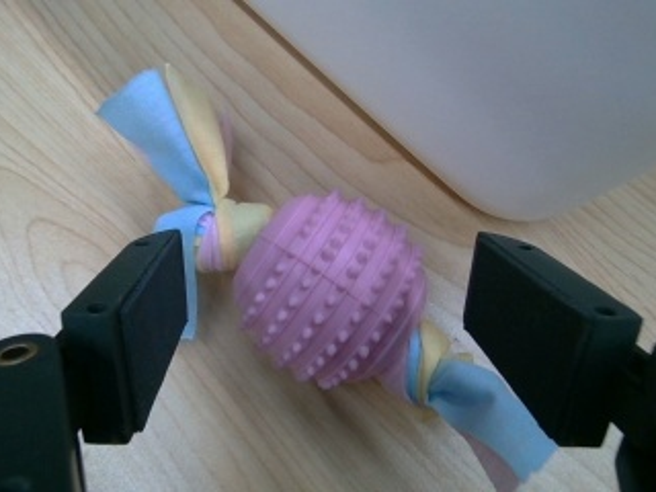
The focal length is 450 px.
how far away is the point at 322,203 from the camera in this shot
12.0 cm.
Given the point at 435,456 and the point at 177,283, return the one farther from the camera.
The point at 435,456.
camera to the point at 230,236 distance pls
12.8 cm.
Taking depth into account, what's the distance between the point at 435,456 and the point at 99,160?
16.5 cm.
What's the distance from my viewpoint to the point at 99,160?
16.8 cm.
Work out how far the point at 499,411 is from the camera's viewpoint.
10.3 cm.
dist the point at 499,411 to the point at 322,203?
6.5 cm.
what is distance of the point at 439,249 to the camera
18.0 cm.
